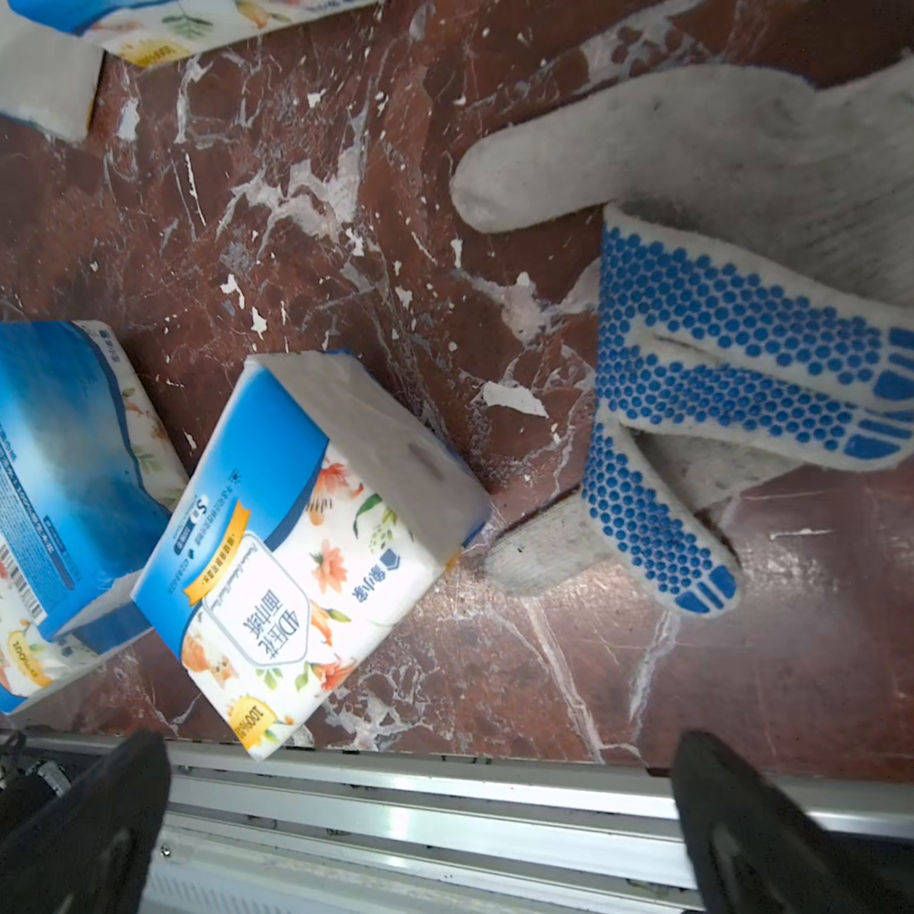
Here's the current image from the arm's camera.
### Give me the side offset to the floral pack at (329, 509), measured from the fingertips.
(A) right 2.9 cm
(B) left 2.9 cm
(B)

